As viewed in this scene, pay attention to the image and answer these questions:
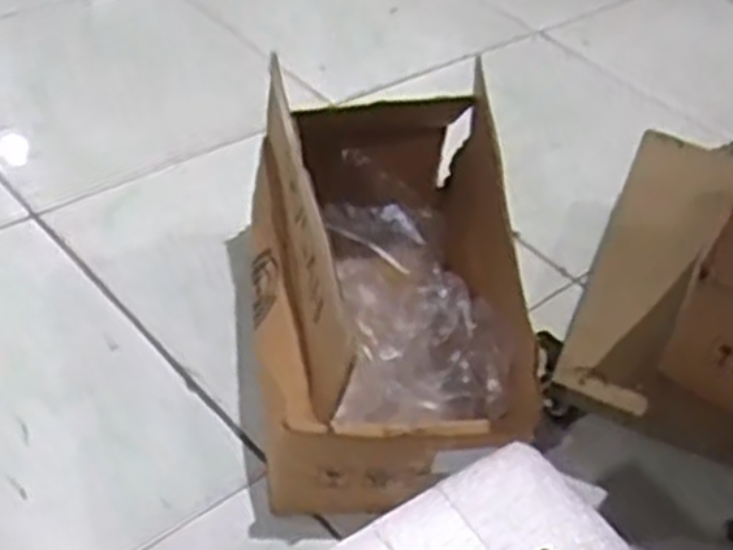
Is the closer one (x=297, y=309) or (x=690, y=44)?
(x=297, y=309)

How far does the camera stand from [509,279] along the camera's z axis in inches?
28.49

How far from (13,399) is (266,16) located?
0.684m

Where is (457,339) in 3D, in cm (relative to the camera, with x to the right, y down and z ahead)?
(7.3, 5.2, 79.1)

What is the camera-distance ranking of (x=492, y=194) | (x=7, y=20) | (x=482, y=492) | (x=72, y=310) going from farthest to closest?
(x=7, y=20), (x=72, y=310), (x=492, y=194), (x=482, y=492)

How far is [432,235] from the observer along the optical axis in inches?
37.63

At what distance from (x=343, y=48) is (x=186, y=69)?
0.210 meters

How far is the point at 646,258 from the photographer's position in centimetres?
93.2

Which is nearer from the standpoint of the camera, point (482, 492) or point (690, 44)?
point (482, 492)

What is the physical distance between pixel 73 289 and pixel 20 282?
0.049 metres

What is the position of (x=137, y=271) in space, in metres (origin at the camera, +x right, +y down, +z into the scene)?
(-0.220, -0.003, 0.956)

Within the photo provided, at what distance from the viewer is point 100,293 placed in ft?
3.045

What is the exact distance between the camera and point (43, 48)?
1.223 m

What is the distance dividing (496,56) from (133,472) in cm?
80.0

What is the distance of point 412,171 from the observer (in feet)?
3.304

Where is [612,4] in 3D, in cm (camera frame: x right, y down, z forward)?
(36.3, -39.9, 144.2)

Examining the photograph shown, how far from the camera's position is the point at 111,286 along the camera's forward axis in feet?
3.079

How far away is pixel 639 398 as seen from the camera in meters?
0.798

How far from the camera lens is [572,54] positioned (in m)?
1.381

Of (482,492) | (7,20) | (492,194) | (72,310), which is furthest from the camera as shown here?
(7,20)

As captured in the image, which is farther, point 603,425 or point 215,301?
point 215,301

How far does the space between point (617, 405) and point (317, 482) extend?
0.251 m

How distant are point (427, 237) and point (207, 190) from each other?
0.823 ft
